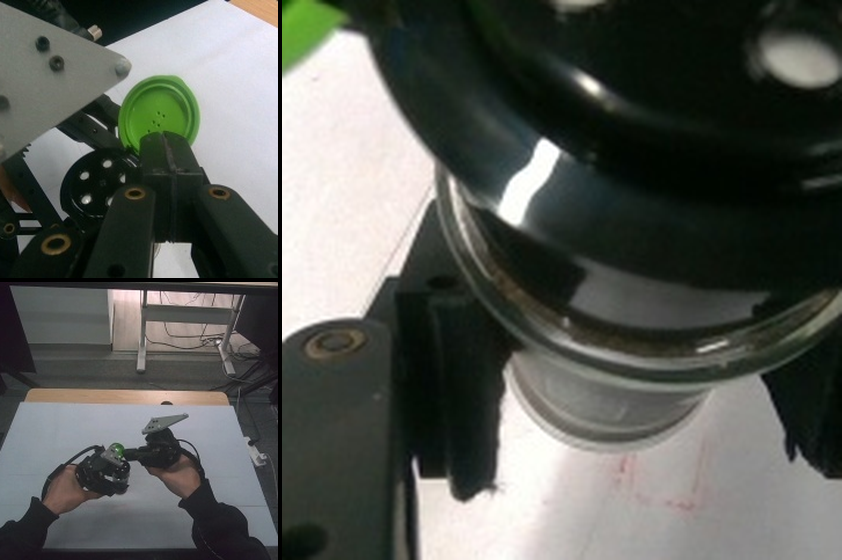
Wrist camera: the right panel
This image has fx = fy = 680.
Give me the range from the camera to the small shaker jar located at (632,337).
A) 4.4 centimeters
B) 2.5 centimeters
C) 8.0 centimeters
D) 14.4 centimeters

C) 8.0 centimeters

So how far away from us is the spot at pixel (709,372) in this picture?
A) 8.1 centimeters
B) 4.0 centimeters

A) 8.1 centimeters

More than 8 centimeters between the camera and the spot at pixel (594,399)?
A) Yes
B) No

A) Yes

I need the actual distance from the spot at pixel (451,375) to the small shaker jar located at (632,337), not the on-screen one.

2.5 centimeters.

